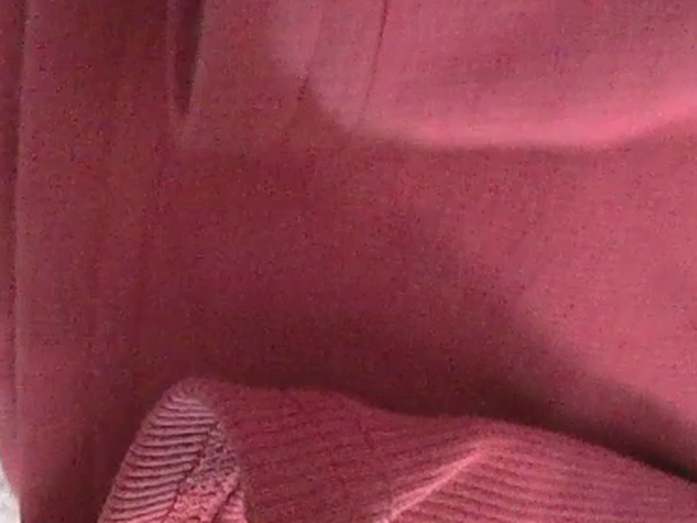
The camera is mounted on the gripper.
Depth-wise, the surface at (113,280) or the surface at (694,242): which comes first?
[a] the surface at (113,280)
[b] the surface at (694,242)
a
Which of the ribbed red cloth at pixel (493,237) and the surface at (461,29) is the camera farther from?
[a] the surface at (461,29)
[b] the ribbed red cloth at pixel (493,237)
b
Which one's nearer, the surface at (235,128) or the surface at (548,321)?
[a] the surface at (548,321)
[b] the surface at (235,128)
b
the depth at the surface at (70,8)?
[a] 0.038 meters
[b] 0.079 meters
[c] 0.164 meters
b
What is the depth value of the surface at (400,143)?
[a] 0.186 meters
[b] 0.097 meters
b
